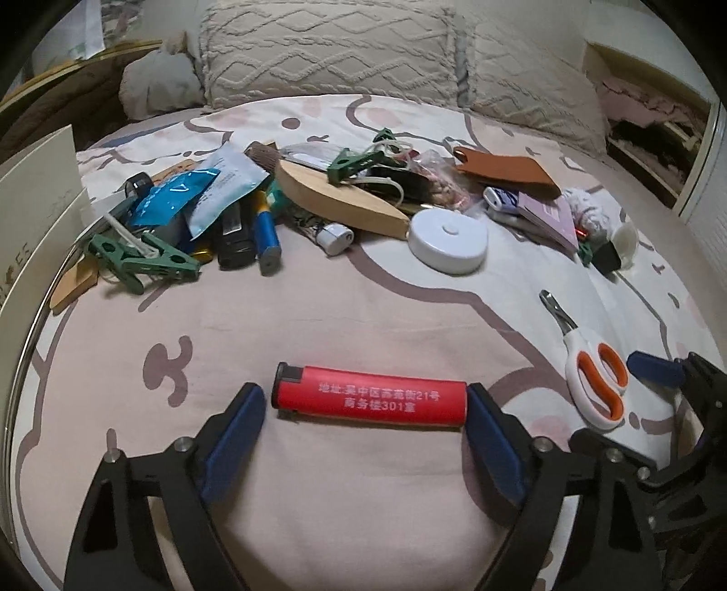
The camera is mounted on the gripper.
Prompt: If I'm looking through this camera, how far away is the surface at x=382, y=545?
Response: about 7.1 centimeters

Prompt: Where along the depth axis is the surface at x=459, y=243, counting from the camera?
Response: about 15.7 centimeters

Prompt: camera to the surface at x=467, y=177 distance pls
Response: about 20.1 centimeters

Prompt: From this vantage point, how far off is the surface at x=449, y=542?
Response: about 7.1 centimeters

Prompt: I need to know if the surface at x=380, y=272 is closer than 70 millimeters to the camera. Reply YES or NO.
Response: NO

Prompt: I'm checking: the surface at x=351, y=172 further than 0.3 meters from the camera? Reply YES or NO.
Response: NO

